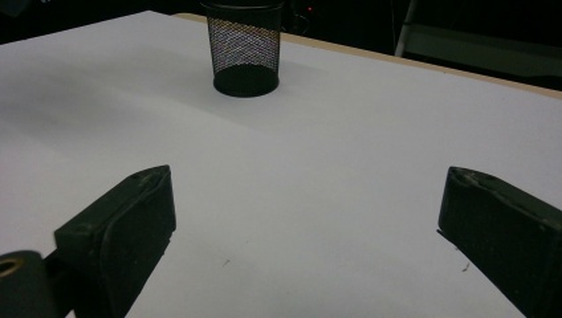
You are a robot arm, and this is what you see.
range to the point at column 483, row 52	140.6 cm
farther item, the point at column 508, row 60 vs the point at column 442, row 85	The point at column 508, row 60
depth order the point at column 432, row 113 vs the point at column 167, row 277 - farther	The point at column 432, row 113
further back: the point at column 43, row 114 or the point at column 407, row 293	The point at column 43, row 114
direct distance the point at column 167, row 277–the point at column 432, row 113	30.8 cm
the point at column 508, row 60 / the point at column 442, row 85 distance	138.4 cm
